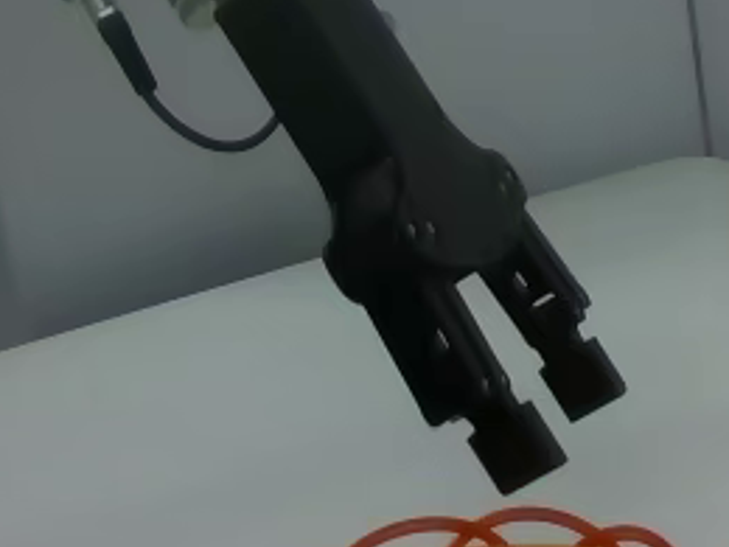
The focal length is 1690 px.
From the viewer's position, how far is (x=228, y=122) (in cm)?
88.1

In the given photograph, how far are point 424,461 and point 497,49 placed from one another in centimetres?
34.7

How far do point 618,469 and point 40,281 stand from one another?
390mm

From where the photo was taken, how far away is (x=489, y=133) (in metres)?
0.92

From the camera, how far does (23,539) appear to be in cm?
62.8

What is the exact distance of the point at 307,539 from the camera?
1.912 ft

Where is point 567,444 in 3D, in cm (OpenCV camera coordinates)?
(7.3, 6.1, 61.7)

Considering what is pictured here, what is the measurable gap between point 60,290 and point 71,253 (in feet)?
0.07

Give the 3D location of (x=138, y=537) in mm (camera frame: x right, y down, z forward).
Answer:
(-80, 93, 610)

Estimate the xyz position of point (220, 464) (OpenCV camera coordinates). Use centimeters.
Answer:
(-5.6, 7.3, 65.9)

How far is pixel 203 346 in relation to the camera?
793 millimetres

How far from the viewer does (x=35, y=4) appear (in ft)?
2.75

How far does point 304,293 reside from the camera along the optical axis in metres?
0.84

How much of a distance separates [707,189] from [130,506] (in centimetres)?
38.3

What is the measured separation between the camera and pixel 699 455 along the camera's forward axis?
590mm

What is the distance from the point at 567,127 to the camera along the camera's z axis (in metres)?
0.94

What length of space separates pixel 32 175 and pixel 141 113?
0.06 m
